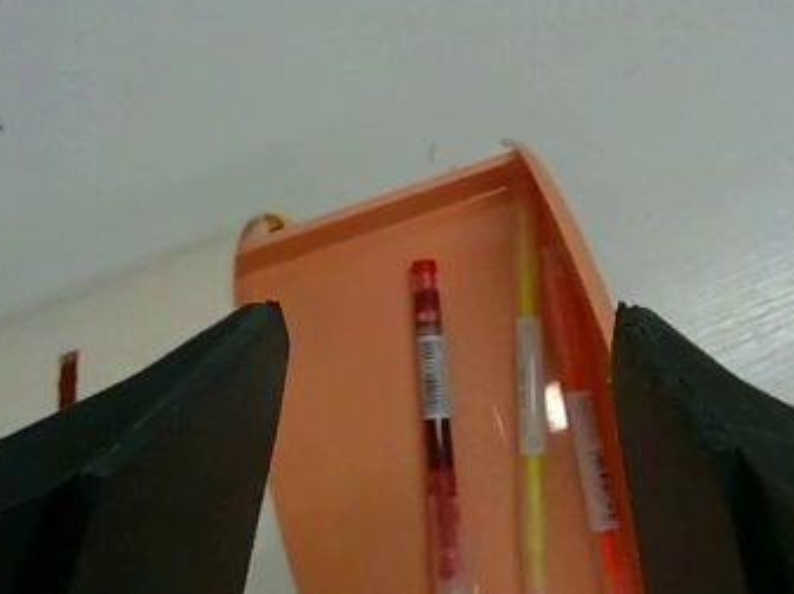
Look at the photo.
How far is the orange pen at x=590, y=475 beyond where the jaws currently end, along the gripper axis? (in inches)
about 2.1 inches
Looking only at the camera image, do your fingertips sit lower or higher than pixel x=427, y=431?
higher
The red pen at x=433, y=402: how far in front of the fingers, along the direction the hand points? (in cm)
about 7.6 centimeters
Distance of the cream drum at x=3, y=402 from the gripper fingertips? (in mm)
about 195 millimeters
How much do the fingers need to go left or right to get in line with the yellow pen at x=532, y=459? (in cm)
right 2.5 centimeters
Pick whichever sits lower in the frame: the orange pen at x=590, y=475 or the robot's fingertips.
the orange pen at x=590, y=475
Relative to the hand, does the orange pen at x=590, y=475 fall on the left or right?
right
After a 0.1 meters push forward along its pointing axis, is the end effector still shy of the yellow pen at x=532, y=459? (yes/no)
no
